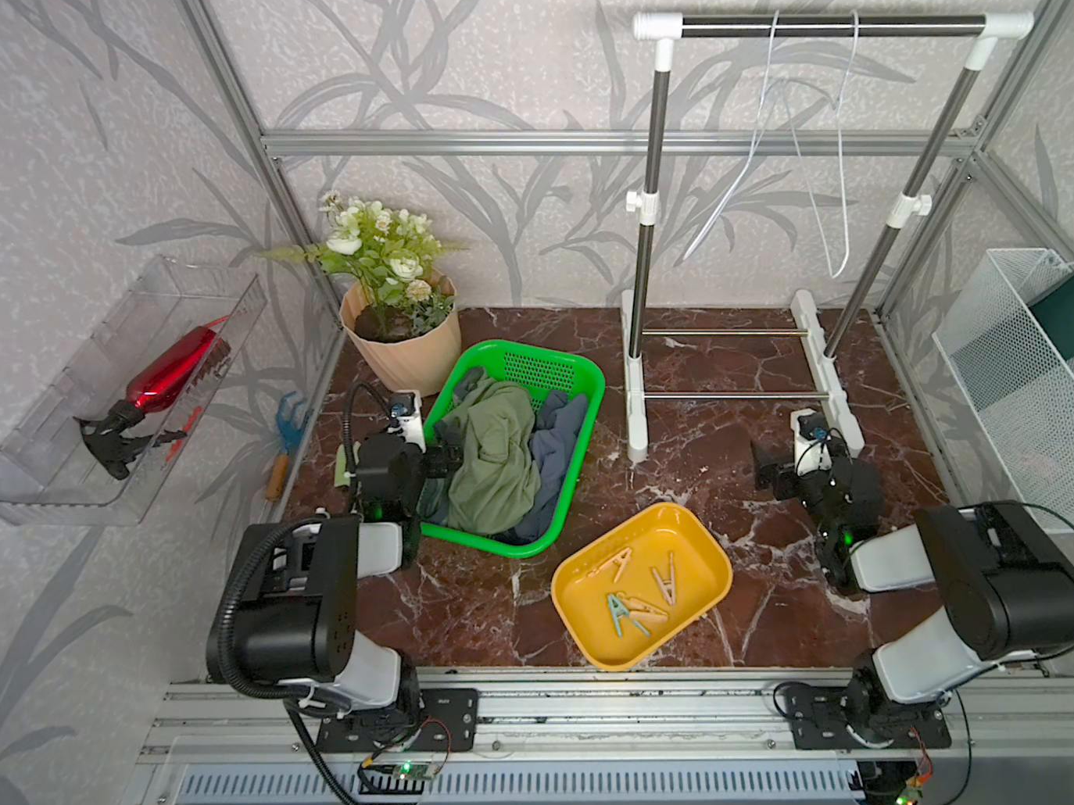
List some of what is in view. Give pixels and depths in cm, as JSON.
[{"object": "yellow plastic tray", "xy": [643, 577], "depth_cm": 86.4}, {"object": "white flower plant pot", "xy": [399, 302], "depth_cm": 99.5}, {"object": "red spray bottle", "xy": [179, 368], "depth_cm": 68.1}]
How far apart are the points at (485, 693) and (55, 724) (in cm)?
46.7
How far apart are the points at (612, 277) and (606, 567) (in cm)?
59.7
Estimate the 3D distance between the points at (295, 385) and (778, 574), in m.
0.936
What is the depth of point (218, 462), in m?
0.890
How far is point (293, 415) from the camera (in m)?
1.093
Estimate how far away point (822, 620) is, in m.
0.833
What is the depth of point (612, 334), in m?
1.200
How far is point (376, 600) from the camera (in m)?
0.860
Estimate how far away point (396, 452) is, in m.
0.726
